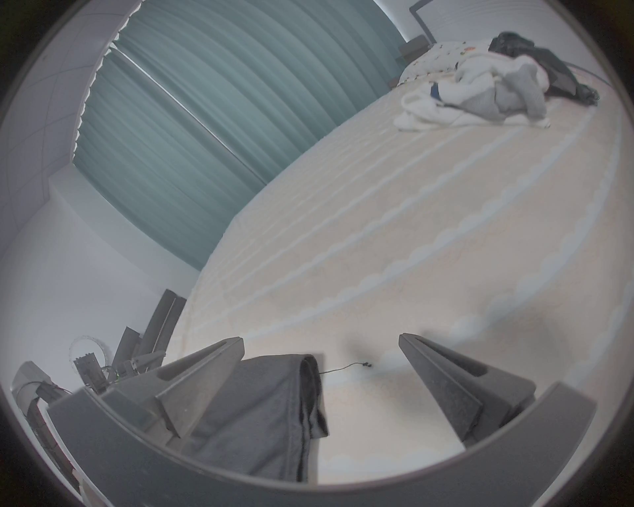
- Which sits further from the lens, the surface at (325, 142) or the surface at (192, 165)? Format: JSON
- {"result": "surface at (192, 165)"}
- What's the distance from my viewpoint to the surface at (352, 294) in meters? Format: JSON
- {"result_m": 0.171}
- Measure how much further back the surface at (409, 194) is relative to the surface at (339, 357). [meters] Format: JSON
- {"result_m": 0.056}
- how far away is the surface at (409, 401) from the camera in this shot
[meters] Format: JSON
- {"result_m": 0.084}
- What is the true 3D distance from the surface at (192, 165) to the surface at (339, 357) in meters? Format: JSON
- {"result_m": 1.826}
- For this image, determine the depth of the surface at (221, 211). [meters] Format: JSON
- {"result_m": 1.595}
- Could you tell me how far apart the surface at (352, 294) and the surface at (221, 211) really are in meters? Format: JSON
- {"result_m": 1.814}
